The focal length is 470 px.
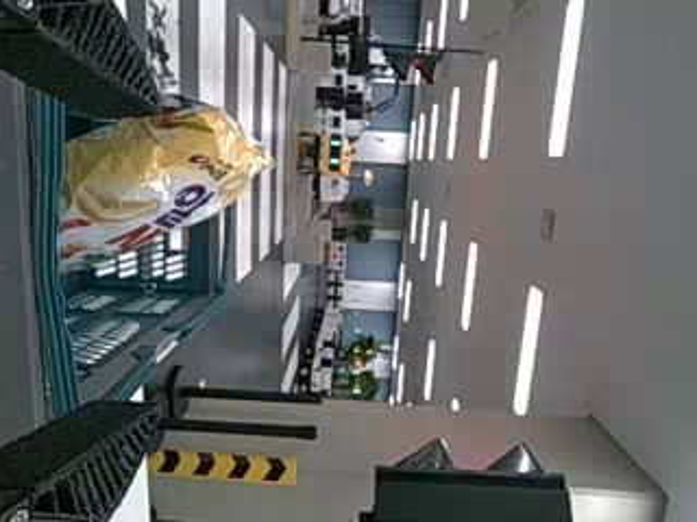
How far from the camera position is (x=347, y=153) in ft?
23.08

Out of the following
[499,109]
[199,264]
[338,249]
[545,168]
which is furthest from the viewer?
[338,249]

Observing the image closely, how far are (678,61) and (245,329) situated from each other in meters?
3.83

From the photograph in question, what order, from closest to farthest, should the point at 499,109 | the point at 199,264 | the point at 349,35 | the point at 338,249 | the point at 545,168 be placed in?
the point at 199,264 → the point at 545,168 → the point at 499,109 → the point at 349,35 → the point at 338,249

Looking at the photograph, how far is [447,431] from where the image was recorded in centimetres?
294.2

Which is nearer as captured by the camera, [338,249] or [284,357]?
[284,357]

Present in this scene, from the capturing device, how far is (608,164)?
3150 millimetres

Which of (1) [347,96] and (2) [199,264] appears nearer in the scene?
(2) [199,264]

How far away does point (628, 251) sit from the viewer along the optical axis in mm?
2888

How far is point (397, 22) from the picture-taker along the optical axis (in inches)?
366.77

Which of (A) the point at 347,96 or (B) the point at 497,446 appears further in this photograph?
(A) the point at 347,96

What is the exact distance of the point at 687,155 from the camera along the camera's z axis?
7.903 ft

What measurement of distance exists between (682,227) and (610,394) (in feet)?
3.81

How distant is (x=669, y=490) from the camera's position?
2404mm

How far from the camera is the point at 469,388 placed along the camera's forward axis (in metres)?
6.29

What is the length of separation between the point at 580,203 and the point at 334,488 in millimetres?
2644

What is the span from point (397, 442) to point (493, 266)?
330.7cm

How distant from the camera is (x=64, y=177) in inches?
12.78

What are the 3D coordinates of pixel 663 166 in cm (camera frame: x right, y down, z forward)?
(172.4, -52.0, 259.6)

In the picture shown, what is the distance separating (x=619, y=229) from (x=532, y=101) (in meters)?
2.17

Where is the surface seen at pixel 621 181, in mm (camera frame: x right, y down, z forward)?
(1720, -502, 2985)

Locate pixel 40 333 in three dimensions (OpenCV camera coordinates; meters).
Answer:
(-0.144, 0.034, 0.217)

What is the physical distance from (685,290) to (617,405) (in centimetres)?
90.4
